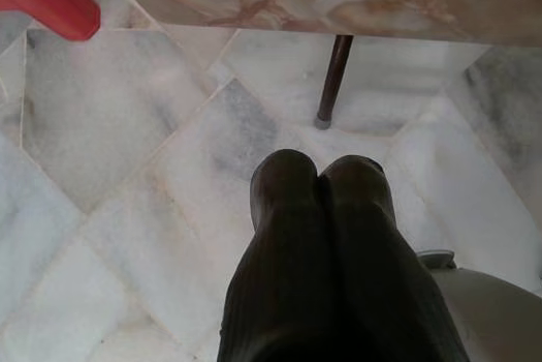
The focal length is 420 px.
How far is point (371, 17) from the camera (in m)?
0.365
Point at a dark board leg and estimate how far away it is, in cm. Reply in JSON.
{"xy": [333, 81], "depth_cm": 54.1}
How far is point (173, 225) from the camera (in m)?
0.666
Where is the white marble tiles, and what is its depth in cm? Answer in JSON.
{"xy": [107, 123], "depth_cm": 68.8}
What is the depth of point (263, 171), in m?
0.095
